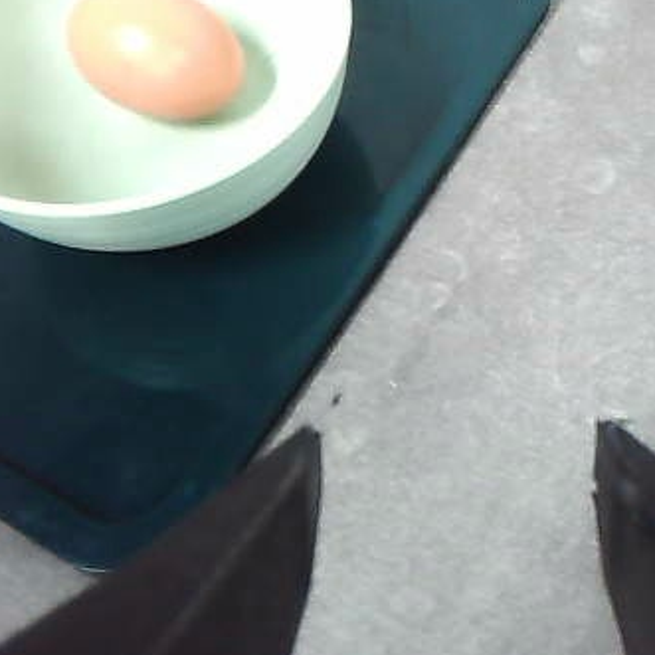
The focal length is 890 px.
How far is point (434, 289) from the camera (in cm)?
28.6
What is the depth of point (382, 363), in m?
0.273
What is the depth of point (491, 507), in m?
0.250
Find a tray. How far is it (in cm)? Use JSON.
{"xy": [84, 390], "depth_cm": 26.5}
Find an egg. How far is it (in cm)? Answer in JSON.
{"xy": [149, 44], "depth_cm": 28.1}
